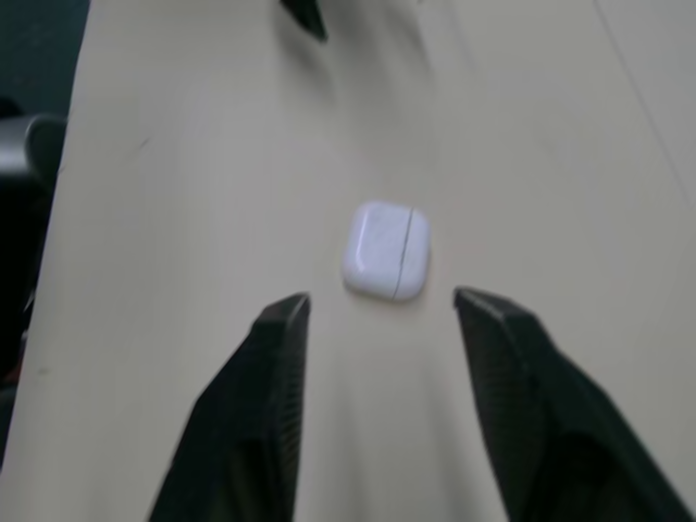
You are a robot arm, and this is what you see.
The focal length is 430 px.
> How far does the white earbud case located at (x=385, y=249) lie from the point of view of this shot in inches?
Roughly 8.2 in from the viewpoint.
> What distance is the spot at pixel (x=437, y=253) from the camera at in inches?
I'd estimate 9.2 in.
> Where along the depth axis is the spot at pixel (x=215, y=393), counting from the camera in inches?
The spot at pixel (x=215, y=393) sits about 2.6 in away.
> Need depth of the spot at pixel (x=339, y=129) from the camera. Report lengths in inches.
10.2 in.
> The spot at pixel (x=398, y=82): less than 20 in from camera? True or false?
True.
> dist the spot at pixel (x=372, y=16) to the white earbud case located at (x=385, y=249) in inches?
My estimate is 7.5 in.
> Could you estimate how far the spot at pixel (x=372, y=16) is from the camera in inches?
Looks like 11.8 in.
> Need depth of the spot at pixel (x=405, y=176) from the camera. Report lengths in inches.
It's roughly 9.9 in from the lens.
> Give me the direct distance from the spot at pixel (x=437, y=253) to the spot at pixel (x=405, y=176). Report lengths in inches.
That's roughly 2.1 in.
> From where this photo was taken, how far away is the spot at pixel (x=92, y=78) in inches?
I'd estimate 10.1 in.
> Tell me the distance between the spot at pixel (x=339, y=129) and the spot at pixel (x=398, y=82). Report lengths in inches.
2.3 in
